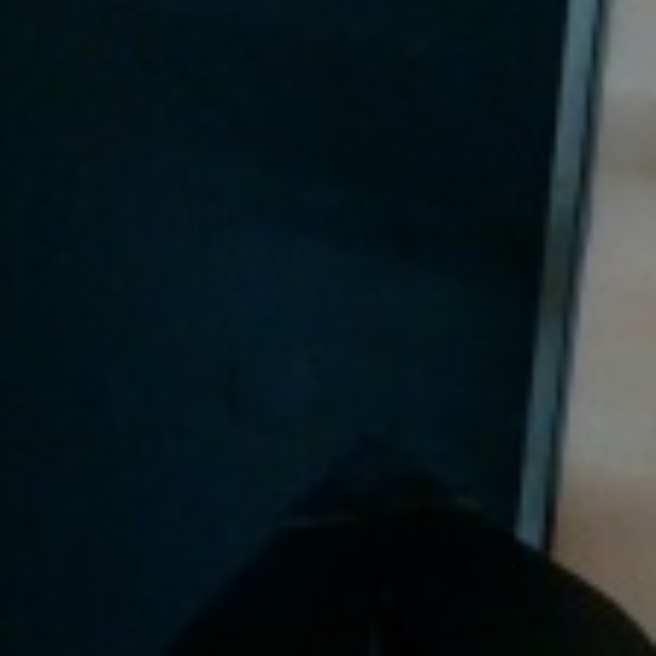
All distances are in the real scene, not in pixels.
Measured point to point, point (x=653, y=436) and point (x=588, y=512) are 0.013m apart.
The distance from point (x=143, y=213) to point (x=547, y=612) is 0.196m.
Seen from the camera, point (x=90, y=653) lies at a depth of 0.289m.
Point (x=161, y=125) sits 0.262m from the camera.
